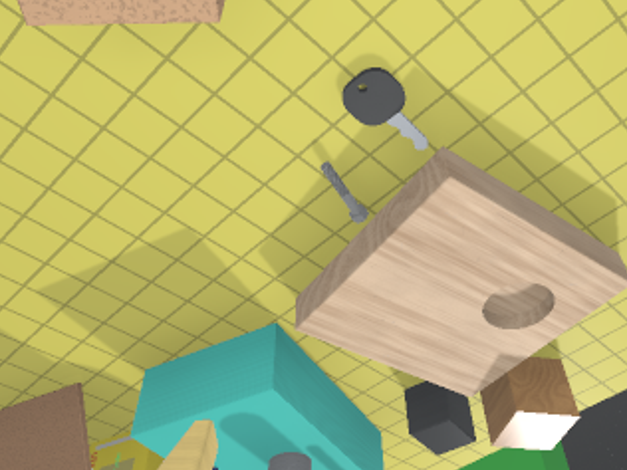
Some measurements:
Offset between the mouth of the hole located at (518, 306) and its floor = 0.01 m
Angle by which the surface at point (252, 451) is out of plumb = 90°
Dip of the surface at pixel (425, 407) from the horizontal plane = 90°
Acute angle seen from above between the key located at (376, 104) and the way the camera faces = 45°
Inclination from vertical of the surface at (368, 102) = 89°
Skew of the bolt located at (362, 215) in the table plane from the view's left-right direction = 60°
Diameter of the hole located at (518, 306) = 0.04 m
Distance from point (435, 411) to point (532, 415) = 0.06 m
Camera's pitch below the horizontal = 46°
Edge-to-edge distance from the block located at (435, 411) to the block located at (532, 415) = 0.01 m
